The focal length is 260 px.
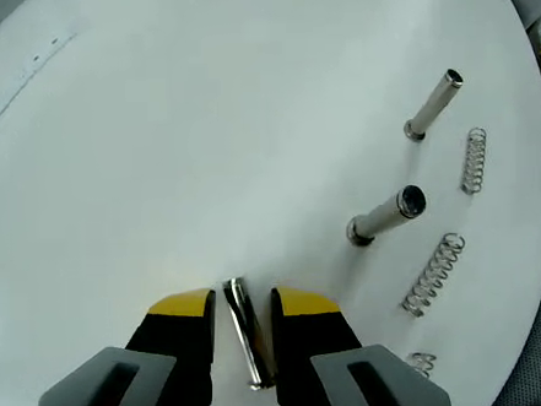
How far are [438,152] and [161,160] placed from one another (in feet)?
0.62

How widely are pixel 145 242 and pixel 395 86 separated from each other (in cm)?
20.5

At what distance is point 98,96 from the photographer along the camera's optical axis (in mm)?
167

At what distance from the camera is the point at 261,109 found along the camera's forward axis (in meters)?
0.16

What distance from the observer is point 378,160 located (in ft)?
0.50

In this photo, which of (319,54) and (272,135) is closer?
(272,135)

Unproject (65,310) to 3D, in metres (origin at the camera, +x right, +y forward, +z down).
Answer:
(-0.128, 0.119, 0.076)

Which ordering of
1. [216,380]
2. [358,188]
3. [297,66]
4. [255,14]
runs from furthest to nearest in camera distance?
[255,14]
[297,66]
[358,188]
[216,380]

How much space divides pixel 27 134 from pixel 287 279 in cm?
25.7

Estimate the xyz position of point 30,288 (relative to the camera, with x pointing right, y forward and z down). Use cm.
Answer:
(-17.0, 12.0, 7.0)

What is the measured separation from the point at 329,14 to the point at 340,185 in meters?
0.18

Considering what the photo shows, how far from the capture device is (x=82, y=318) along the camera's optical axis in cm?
11.9

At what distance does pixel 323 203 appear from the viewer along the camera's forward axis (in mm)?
143

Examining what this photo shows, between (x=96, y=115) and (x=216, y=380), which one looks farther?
(x=96, y=115)

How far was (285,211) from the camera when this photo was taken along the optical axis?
0.14 m

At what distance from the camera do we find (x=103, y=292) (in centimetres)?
12.5

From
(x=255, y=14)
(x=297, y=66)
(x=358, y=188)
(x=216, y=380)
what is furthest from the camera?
(x=255, y=14)

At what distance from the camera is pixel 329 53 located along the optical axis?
0.18 metres

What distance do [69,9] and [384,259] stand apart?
51.9 centimetres

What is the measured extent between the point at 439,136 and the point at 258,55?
15.1cm

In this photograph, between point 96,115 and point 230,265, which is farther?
point 96,115

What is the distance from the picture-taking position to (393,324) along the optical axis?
0.12 meters

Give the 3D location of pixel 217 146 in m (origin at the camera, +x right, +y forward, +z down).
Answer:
(-0.032, 0.153, -0.034)
